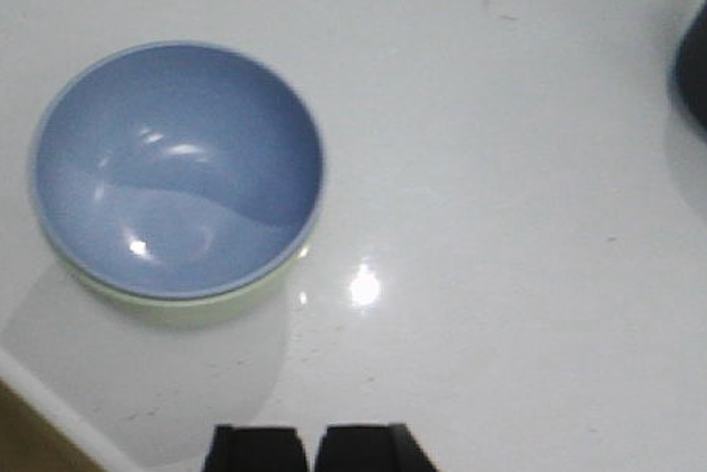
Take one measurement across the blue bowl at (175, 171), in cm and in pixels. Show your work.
Actual size ≈ 13.3 cm
Edge pixels: (31, 172), (321, 172)
Apparent size = 321 - 31 = 290 px
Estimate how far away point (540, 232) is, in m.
0.44
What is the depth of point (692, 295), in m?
0.42
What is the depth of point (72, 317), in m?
0.39
